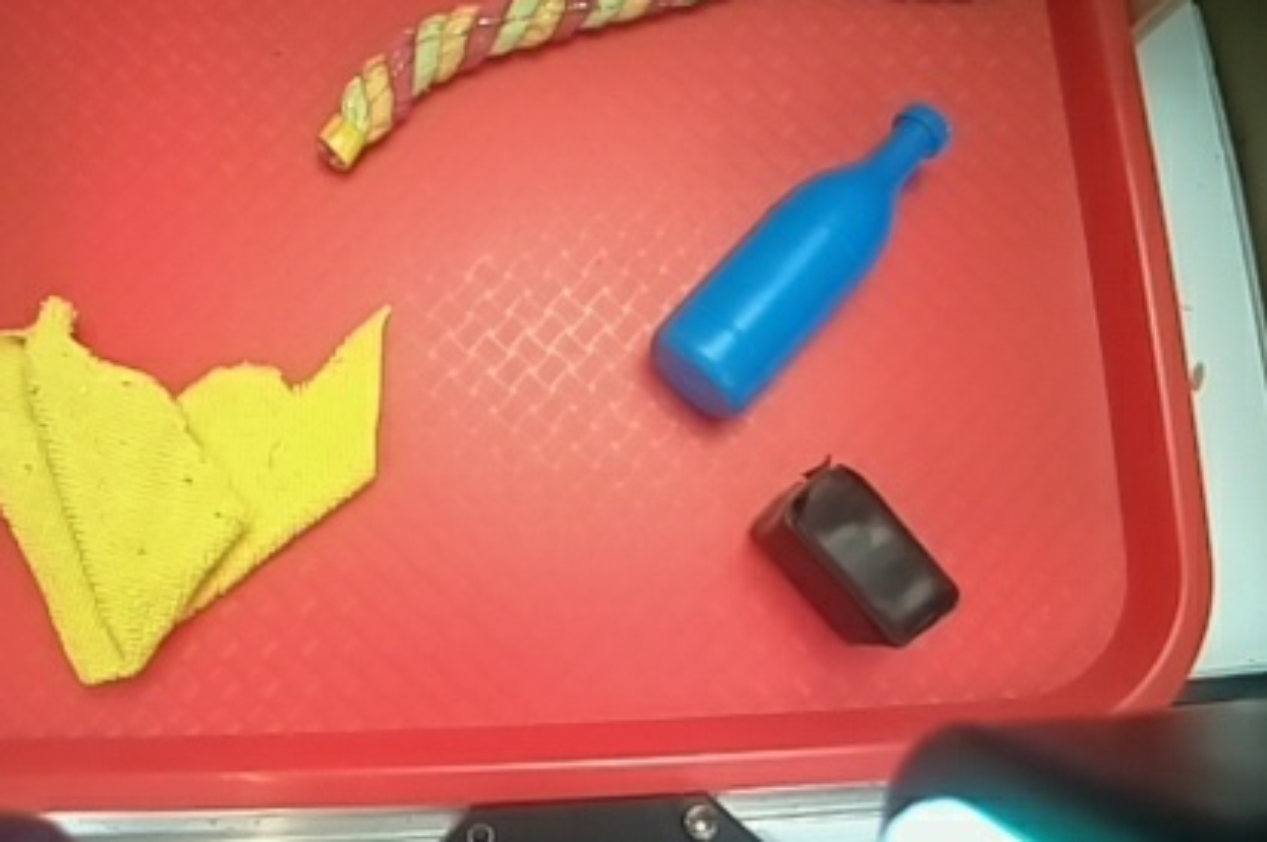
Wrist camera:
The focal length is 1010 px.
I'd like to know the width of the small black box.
Around 4.9 centimetres
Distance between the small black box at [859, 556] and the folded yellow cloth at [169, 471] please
Around 19.0 centimetres
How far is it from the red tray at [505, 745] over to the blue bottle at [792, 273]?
Around 15.2 centimetres
